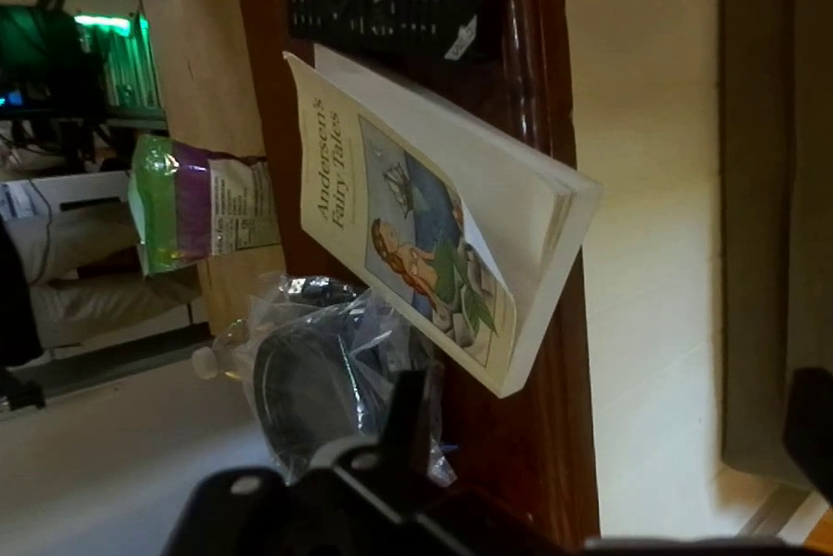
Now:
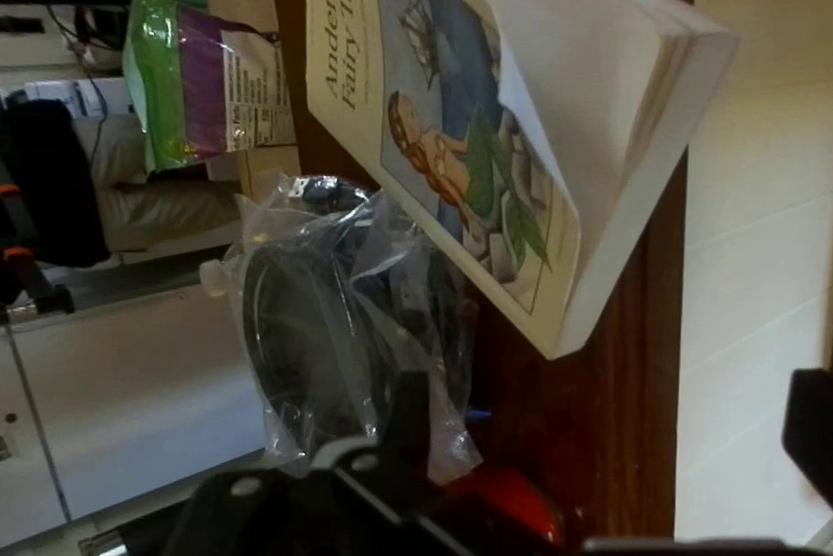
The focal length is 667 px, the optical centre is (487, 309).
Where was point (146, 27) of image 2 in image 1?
[147, 161]
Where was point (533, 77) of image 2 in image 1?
[479, 216]
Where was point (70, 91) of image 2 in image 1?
[0, 194]
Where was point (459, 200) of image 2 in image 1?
[429, 291]
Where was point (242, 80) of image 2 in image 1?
[226, 198]
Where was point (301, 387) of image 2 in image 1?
[306, 441]
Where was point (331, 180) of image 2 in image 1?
[324, 280]
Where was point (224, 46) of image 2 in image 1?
[211, 171]
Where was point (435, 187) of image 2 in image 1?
[410, 283]
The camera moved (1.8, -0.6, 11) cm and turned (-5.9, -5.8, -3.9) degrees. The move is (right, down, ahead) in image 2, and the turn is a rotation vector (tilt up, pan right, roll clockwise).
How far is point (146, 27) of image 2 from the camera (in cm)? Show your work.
Same point in image 1: (147, 161)
Lens distortion: small
Without the rotation = (147, 161) rotated by (5.9, 5.8, 3.9) degrees = (232, 75)
Disparity in x = 232 − 146 = 86 px
Pixels from centre = 232 − 487 = -255 px
Depth = (focal length × move right − pixels from centre × move ahead) ÷ disparity = (667 × 1.8 − (-255) × 11) ÷ 86 = (1200.6 − (-2805)) ÷ 86 = 4005.6 ÷ 86 = 46.6 cm
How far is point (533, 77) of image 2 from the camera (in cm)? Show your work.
Same point in image 1: (479, 216)
Lens distortion: small
Without the rotation = (479, 216) rotated by (5.9, 5.8, 3.9) degrees = (556, 146)
Disparity in y = 146 − 77 = 69 px
Pixels from centre = 146 − 309 = -163 px
Depth = (focal length × move down − pixels from centre × move ahead) ÷ disparity = (667 × (-0.6) − (-163) × 11) ÷ 69 = (-400.2 − (-1793)) ÷ 69 = 1392.8 ÷ 69 = 20.2 cm
